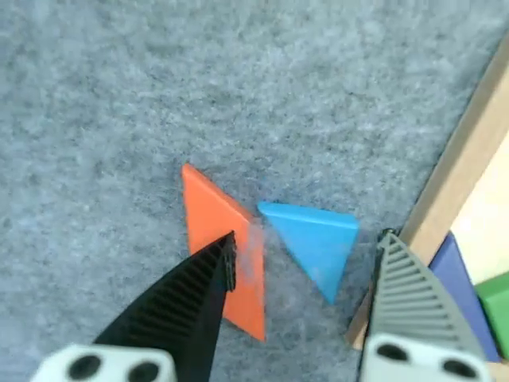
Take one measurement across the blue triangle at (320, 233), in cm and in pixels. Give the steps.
Physical size ~ 2.3 cm
Edge pixels: (292, 256), (346, 213)
Size in the image = sqrt((346 - 292)**2 + (256 - 213)**2) = 69 px
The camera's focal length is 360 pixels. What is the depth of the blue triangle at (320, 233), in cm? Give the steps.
Depth = focal length * physical size / size in the image = 360 * 2.3 / 69 = 12.0 cm
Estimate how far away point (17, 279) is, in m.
0.140
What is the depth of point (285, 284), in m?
0.139
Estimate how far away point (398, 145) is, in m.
0.116
